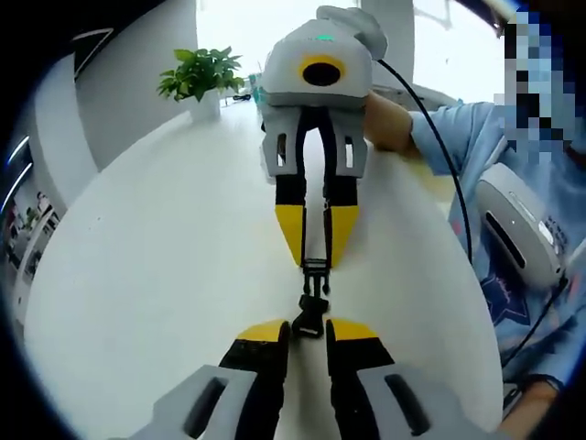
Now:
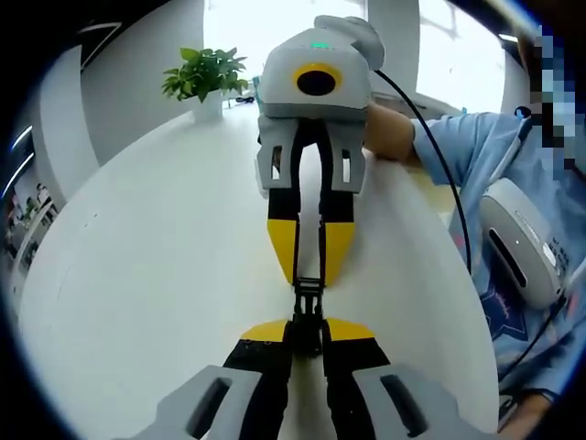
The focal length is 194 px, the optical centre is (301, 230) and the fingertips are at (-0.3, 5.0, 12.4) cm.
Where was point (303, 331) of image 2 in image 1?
[311, 311]
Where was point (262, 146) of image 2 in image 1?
[267, 134]
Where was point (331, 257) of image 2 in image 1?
[337, 238]
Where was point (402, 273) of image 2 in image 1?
[404, 259]
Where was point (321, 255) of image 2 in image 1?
[327, 237]
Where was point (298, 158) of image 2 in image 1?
[301, 144]
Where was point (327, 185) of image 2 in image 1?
[331, 170]
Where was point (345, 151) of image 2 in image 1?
[348, 138]
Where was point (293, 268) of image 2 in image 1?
[301, 250]
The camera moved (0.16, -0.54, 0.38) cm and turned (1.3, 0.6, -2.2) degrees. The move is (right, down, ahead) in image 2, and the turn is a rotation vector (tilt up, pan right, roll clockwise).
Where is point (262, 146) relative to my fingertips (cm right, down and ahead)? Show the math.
Same point in image 1: (267, 134)
Lens distortion: small
Corrected for the turn = (267, 134) rotated by (-1.3, -0.6, 2.2) degrees = (269, 138)
Parallax in y = 138 - 146 = -8 px, too small to triangulate
Depth by eye: about 13.0 cm
Right of the camera: about -2.8 cm
Down from the camera: about -6.1 cm
From the fingertips = (right, down, depth) - fingertips = (-2.8, -6.1, 13.0) - (-0.3, 5.0, 12.4) = (-2.5, -11.1, 0.6) cm
Would closing now pinch that exact spot? no
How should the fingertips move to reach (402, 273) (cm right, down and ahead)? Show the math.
Same point in image 1: (404, 259)
Lens distortion: too large to triangulate
Depth by eye: about 15.3 cm
Right of the camera: about 9.0 cm
Down from the camera: about 3.9 cm
From the fingertips = (right, down, depth) - fingertips = (9.0, 3.9, 15.3) - (-0.3, 5.0, 12.4) = (9.3, -1.1, 2.9) cm
Would closing now pinch that exact spot? no
